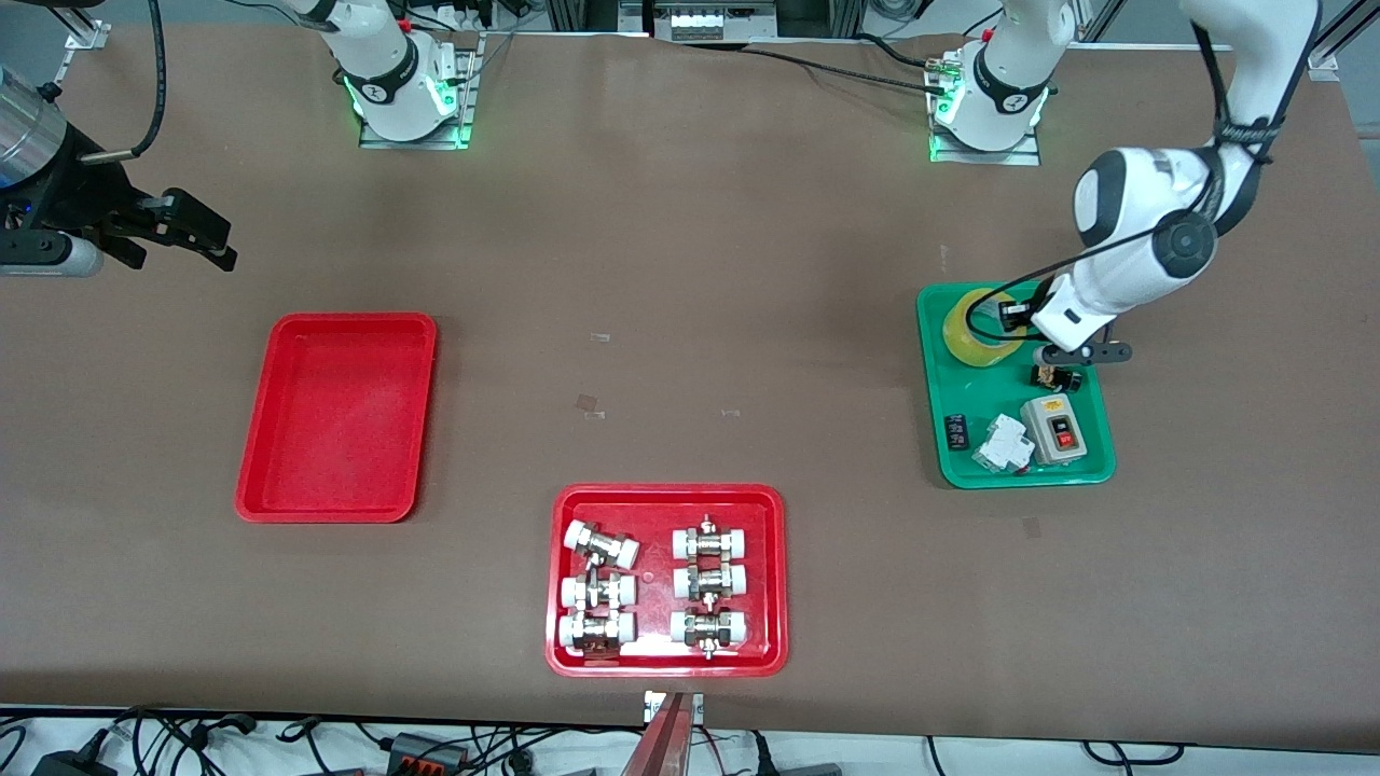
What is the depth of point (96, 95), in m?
1.310
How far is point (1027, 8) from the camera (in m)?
0.977
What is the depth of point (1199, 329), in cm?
115.0
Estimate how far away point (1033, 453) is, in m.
1.053
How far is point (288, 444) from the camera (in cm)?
108.5
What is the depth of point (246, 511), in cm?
103.4
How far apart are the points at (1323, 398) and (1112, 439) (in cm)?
36.9
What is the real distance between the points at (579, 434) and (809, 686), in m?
0.496
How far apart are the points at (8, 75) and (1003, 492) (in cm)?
115.9
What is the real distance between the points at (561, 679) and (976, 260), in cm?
93.0
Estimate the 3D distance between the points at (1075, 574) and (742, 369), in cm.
57.6
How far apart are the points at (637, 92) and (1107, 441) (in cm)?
98.6
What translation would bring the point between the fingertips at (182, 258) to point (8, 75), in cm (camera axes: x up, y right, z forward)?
8.4, 3.3, -21.0
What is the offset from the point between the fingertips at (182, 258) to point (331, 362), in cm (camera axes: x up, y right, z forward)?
-8.6, -8.3, 44.7
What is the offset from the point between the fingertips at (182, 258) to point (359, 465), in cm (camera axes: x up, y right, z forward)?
-24.4, -1.2, 39.3
